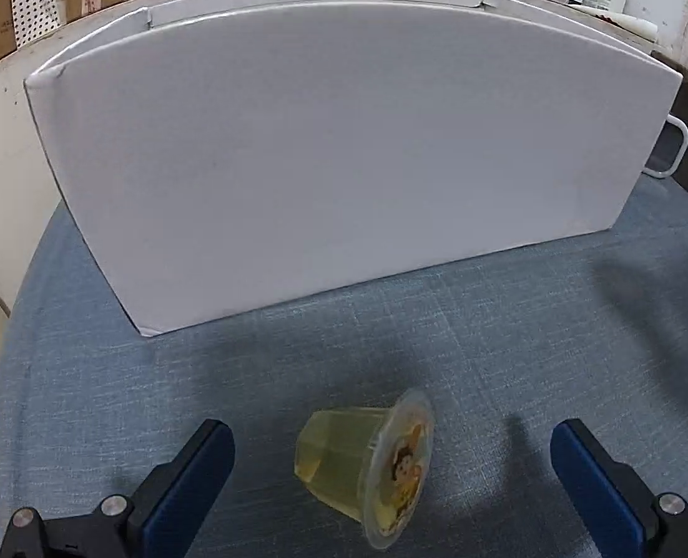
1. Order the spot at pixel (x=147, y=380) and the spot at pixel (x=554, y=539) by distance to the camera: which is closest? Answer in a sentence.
Between the spot at pixel (x=554, y=539) and the spot at pixel (x=147, y=380), the nearer to the camera turns out to be the spot at pixel (x=554, y=539).
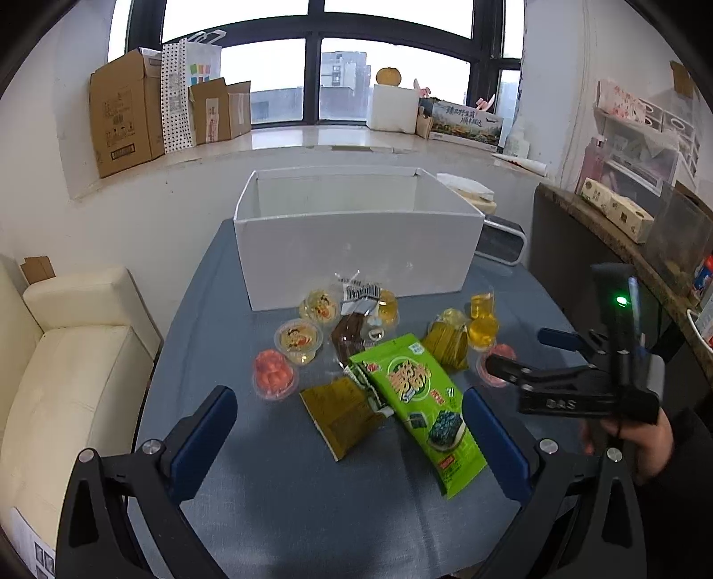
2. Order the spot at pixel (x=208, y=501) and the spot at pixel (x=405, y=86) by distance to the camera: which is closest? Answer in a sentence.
Between the spot at pixel (x=405, y=86) and the spot at pixel (x=208, y=501), the nearer to the camera turns out to be the spot at pixel (x=208, y=501).
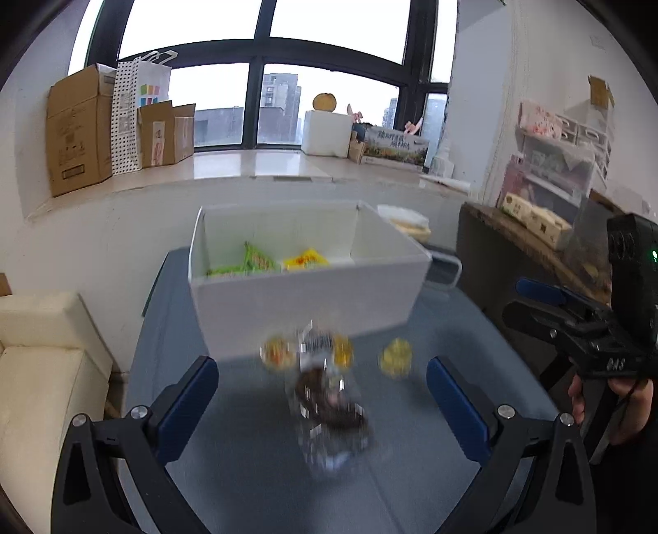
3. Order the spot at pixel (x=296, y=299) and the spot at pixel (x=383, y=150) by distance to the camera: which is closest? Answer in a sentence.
Between the spot at pixel (x=383, y=150) and the spot at pixel (x=296, y=299), the nearer to the camera turns out to be the spot at pixel (x=296, y=299).
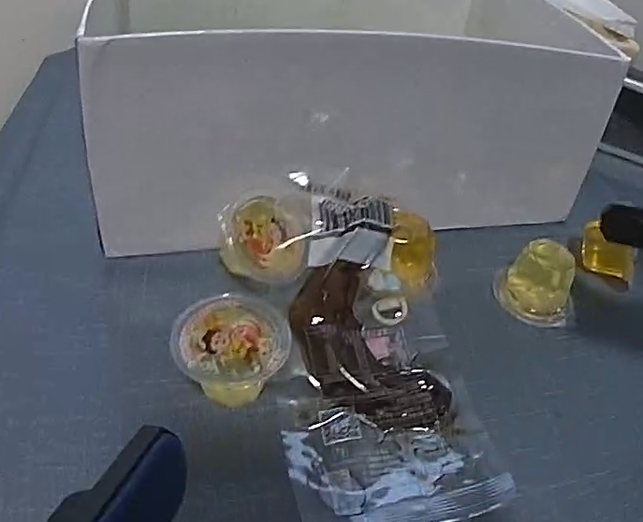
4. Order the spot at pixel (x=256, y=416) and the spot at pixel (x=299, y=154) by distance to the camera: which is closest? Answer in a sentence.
Between the spot at pixel (x=299, y=154) and the spot at pixel (x=256, y=416), the nearer to the camera turns out to be the spot at pixel (x=256, y=416).
